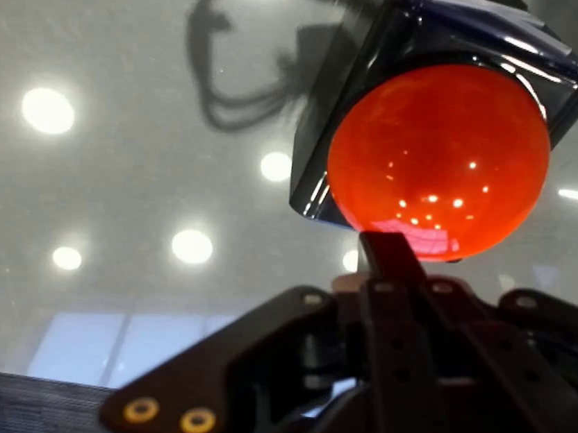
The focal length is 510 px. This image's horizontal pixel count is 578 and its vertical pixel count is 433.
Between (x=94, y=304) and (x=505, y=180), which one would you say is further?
(x=94, y=304)

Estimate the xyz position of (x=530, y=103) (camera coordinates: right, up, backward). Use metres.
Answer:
(0.090, 0.042, -0.189)

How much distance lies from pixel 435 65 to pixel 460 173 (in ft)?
0.14

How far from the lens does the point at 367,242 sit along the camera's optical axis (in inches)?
6.19

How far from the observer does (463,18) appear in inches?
7.50

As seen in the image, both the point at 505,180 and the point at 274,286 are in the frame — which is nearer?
the point at 505,180

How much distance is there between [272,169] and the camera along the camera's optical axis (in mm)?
325

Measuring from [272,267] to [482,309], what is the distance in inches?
10.59

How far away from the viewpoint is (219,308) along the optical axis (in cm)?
41.4

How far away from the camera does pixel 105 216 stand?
359mm

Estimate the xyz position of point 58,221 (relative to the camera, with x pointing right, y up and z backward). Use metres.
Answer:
(-0.164, -0.004, -0.365)

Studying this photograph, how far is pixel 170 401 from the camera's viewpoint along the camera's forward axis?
8.8 centimetres

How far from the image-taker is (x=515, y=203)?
187 mm

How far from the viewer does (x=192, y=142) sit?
0.32 metres

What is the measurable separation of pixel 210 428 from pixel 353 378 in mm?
48

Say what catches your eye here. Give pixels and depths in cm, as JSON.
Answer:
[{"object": "big orange button", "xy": [440, 153], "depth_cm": 18.0}]

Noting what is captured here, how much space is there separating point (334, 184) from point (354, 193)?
13 millimetres

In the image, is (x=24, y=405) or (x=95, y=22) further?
(x=24, y=405)
